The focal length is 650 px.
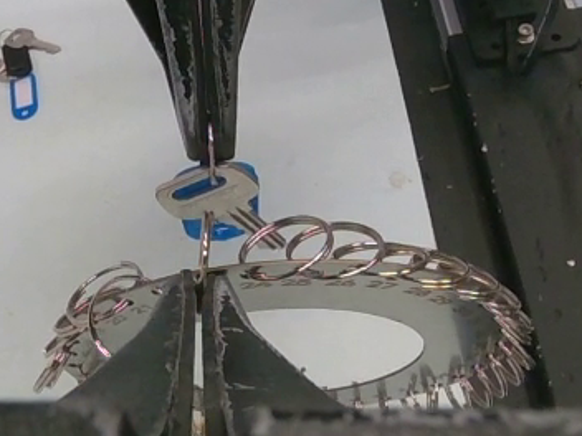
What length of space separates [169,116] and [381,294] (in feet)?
1.135

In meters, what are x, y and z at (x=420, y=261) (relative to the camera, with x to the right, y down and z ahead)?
(0.032, 0.011, 0.170)

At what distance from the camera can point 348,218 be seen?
1.425ft

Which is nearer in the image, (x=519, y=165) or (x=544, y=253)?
(x=544, y=253)

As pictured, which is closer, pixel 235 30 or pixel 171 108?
pixel 235 30

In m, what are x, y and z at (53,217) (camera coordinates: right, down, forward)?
(-0.173, -0.001, 0.454)

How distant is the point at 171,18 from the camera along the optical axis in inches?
5.51

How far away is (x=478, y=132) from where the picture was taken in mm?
451

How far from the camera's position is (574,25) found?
47.6cm

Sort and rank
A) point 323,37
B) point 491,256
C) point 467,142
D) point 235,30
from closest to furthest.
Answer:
point 235,30
point 491,256
point 467,142
point 323,37

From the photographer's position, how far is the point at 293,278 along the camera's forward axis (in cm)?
15.9

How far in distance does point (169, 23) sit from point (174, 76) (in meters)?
0.012

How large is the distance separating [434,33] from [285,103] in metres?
0.129

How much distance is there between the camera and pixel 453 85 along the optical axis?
484 mm

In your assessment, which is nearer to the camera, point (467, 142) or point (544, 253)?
point (544, 253)

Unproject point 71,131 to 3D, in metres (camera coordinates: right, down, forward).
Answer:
(-0.171, -0.068, 0.486)

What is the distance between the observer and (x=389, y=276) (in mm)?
165

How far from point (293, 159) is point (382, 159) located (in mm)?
61

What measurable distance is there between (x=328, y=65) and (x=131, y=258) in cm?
20.7

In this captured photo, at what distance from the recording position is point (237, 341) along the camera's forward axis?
0.331 ft

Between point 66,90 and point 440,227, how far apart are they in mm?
307

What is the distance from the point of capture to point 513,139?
17.54 inches

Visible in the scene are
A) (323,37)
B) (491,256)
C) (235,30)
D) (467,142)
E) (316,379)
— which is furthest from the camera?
(323,37)
